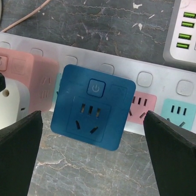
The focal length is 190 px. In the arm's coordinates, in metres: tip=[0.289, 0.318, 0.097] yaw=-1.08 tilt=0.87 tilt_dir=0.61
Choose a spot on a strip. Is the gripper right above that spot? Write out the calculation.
Strip: at (188, 90)
Where the gripper would land: (92, 114)
Offset right in the image ~ 0.092 m
Offset up in the image ~ 0.018 m
Image right, in the arm's axes = (cos(yaw), sin(yaw)) = (cos(-1.08), sin(-1.08)) = (0.471, -0.882)
Image up, in the arm's axes = (-sin(yaw), cos(yaw)) = (0.882, 0.471)
Move = offset right * image right + offset up * image up = 0.092 * (0.471, -0.882) + 0.018 * (0.882, 0.471) = (0.059, -0.073) m
Target = tip + move = (0.289, 0.318) + (0.059, -0.073) = (0.348, 0.245) m
Length of the move = sqrt(0.059**2 + (-0.073)**2) = 0.094 m
Lined up (within 0.02 m)? 0.094 >= 0.02, so no
